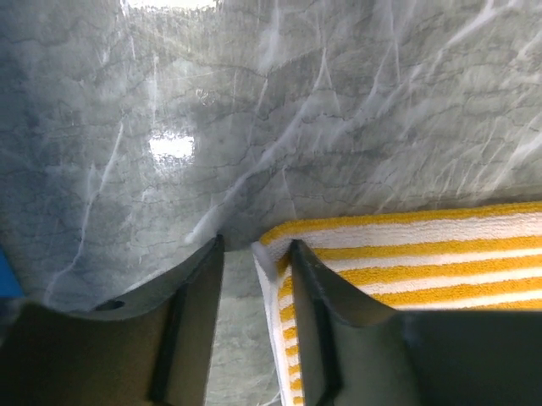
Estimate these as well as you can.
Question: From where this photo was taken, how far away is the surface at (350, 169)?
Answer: 13.4 centimeters

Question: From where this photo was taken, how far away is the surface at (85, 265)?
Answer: 15.7 centimeters

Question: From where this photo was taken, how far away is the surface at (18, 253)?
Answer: 15.2 centimeters

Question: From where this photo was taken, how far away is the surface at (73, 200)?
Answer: 13.8 centimeters

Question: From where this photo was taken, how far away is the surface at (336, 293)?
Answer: 8.6 centimeters

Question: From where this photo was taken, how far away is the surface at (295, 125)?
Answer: 12.4 centimeters

